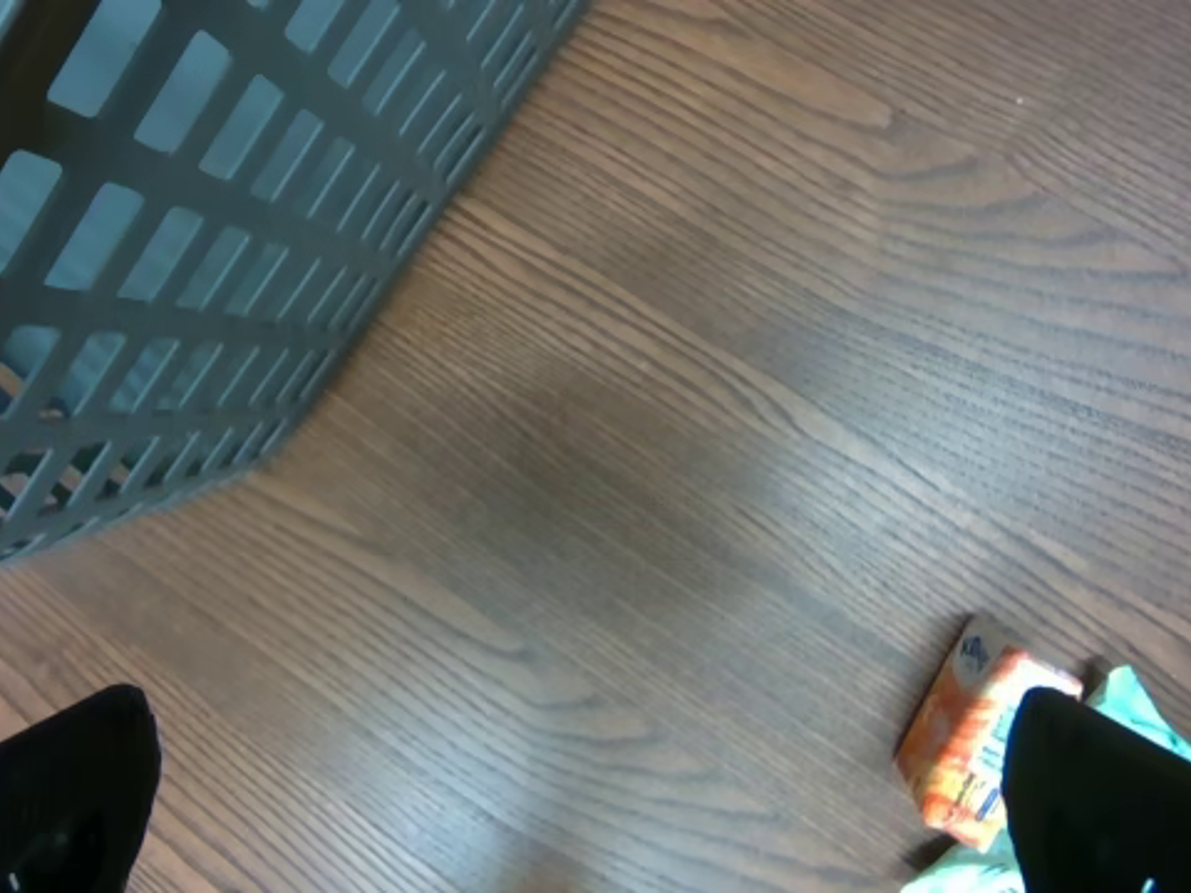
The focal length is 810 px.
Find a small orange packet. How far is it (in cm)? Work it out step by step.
Position in the image: (954, 742)
Edge pixels: (928, 825), (1026, 653)
Span in pixels = √((1026 − 928)² + (825 − 653)²) = 198 px
Physical span ≈ 7.4 cm
Distance = focal length × physical span / span in pixels = 810 × 7.4 / 198 = 30.3 cm
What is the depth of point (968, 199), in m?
0.335
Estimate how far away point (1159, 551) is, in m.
0.327
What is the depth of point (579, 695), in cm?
37.2
